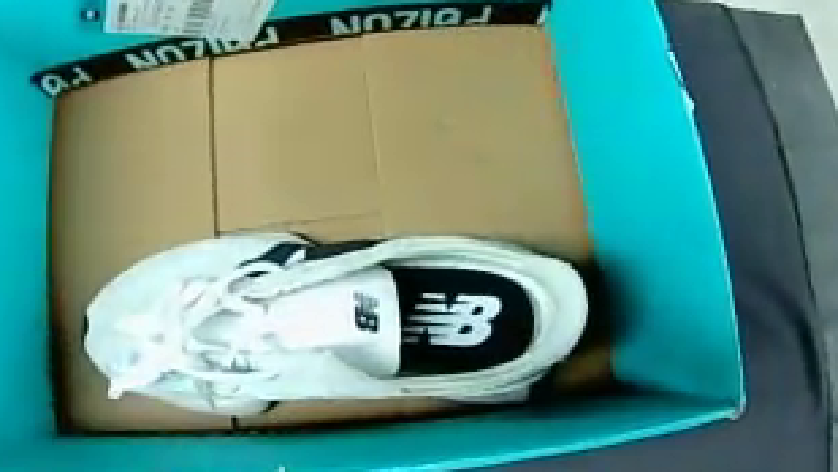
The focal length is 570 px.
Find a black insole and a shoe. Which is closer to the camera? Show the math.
Black insole: pixel (467, 318), depth ≈ 31.7 cm
Shoe: pixel (231, 324), depth ≈ 28.8 cm
Compare the depths: 28.8 < 31.7
Answer: shoe
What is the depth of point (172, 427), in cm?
35.7
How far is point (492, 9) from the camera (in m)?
0.371
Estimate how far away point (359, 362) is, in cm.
28.1
